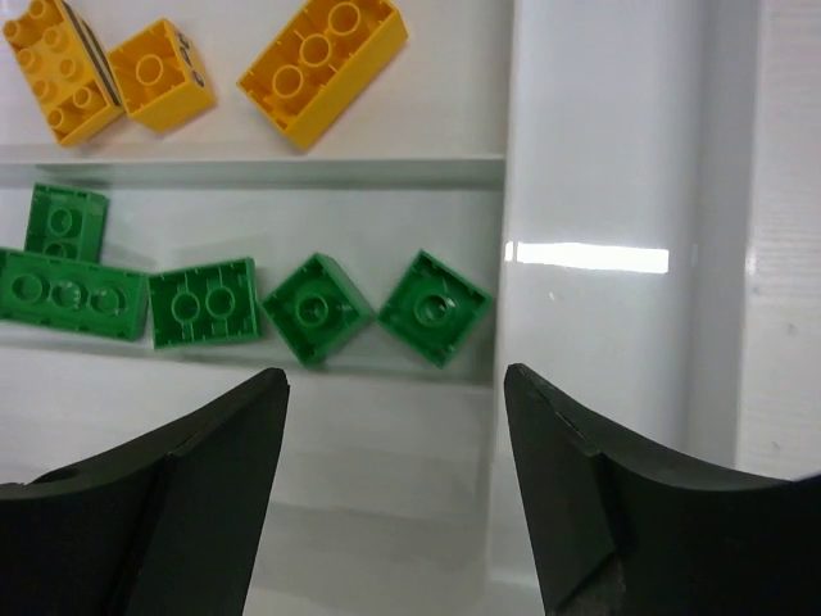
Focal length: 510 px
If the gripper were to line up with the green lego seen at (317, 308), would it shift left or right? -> left
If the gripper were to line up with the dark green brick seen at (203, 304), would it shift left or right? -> left
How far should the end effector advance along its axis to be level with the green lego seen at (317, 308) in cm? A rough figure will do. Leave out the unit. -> 5
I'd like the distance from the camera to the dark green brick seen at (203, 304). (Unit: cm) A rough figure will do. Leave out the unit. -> 20
